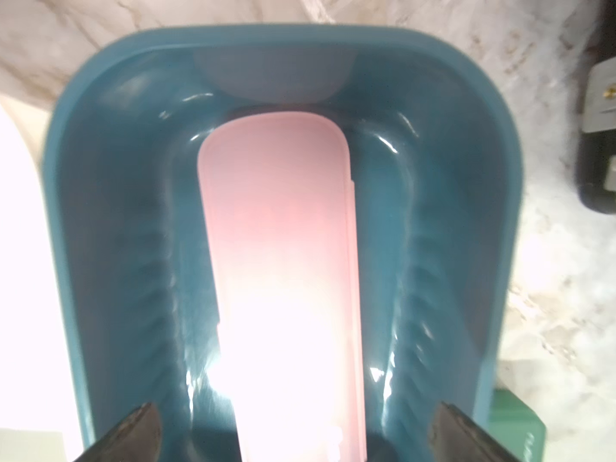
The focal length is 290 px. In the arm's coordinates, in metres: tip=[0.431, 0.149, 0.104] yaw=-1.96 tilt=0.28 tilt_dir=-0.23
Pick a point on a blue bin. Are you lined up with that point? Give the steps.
Blue bin: at (419, 111)
Where the gripper would land: (303, 338)
Offset right in the image ≈ 0.046 m
Offset up in the image ≈ 0.100 m
Image right, in the arm's axes = (cos(yaw), sin(yaw)) = (cos(-1.96), sin(-1.96)) = (-0.379, -0.925)
Image up, in the arm's axes = (-sin(yaw), cos(yaw)) = (0.925, -0.379)
Move = offset right · image right + offset up · image up = 0.046 · (-0.379, -0.925) + 0.100 · (0.925, -0.379) = (0.075, -0.080) m
Target = tip + move = (0.431, 0.149) + (0.075, -0.080) = (0.506, 0.069) m
Distance to move = √(0.075² + (-0.080)²) = 0.110 m
Lined up (within 0.02 m)? 0.110 ≥ 0.02, so no
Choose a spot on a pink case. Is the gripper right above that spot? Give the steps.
Pink case: at (273, 162)
Where the gripper would land: (303, 338)
Offset right in the image ≈ -0.014 m
Offset up in the image ≈ 0.083 m
Image right, in the arm's axes = (cos(yaw), sin(yaw)) = (cos(-1.96), sin(-1.96)) = (-0.379, -0.925)
Image up, in the arm's axes = (-sin(yaw), cos(yaw)) = (0.925, -0.379)
Move = offset right · image right + offset up · image up = -0.014 · (-0.379, -0.925) + 0.083 · (0.925, -0.379) = (0.082, -0.019) m
Target = tip + move = (0.431, 0.149) + (0.082, -0.019) = (0.513, 0.130) m
Distance to move = √(0.082² + (-0.019)²) = 0.084 m
Lined up (within 0.02 m)? 0.084 ≥ 0.02, so no
